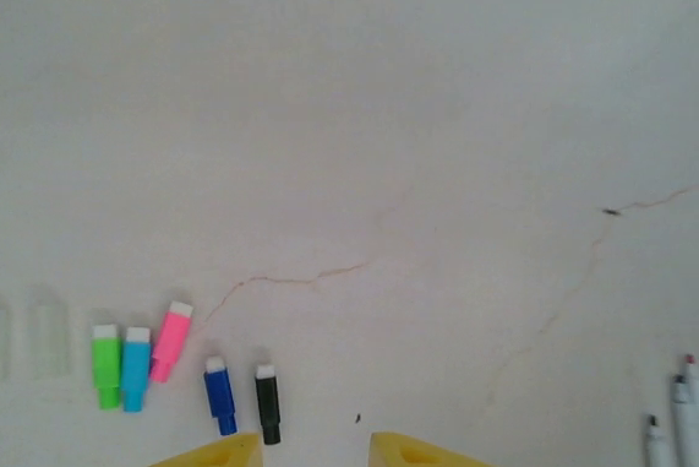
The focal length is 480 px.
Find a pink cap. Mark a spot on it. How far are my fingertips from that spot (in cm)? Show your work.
Where the fingertips would meet: pixel (315, 456), depth ≈ 9.4 cm
Pink cap: pixel (175, 327), depth ≈ 24.4 cm
Forward = object depth − fingertip depth = 24.4 − 9.4 = 15.0 cm
Right of the fingertips ≈ -6.8 cm
Down from the fingertips ≈ -0.9 cm
Distance = √(forward² + right² + down²) = √(15.0² + (-6.8)² + (-0.9)²) = 16.5 cm
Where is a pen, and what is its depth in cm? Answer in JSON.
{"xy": [659, 465], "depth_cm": 29.1}
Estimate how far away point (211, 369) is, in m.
0.25
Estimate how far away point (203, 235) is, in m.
0.26
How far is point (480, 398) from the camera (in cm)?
27.7
